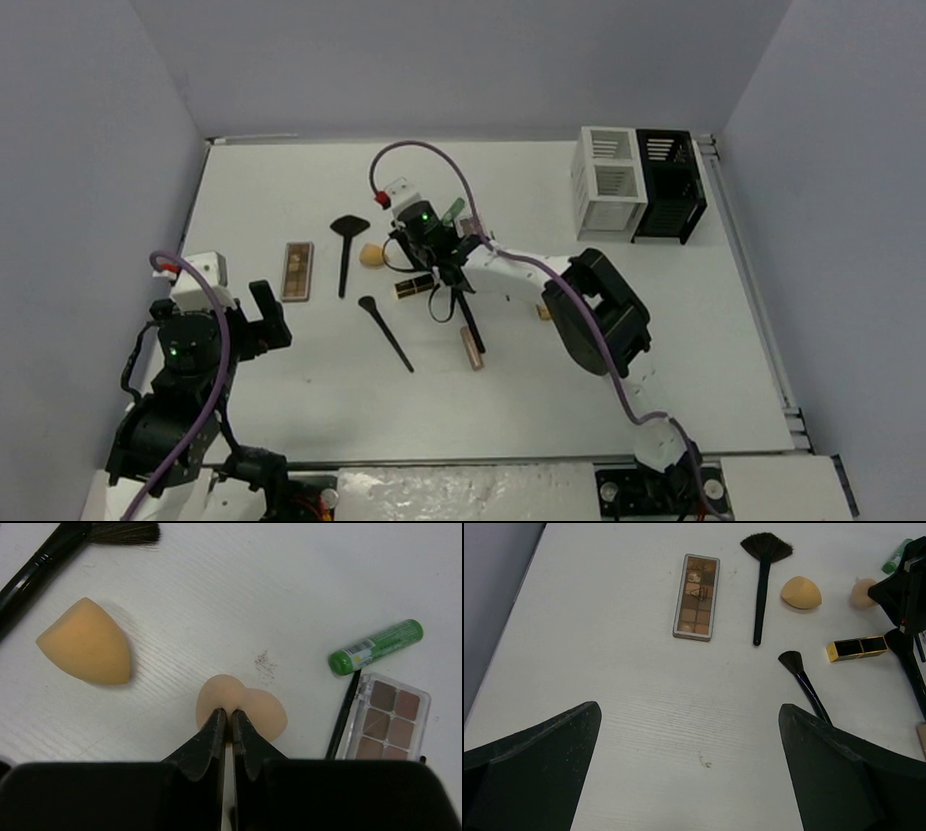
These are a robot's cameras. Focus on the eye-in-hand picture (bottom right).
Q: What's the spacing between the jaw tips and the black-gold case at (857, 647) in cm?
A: 32.9 cm.
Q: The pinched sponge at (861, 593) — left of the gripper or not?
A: No.
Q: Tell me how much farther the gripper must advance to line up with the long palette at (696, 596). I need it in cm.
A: 26.6 cm.
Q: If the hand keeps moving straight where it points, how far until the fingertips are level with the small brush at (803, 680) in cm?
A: 16.0 cm.
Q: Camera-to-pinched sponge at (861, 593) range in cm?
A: 40.9 cm.
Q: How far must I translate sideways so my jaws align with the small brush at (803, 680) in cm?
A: 13.7 cm to the right.
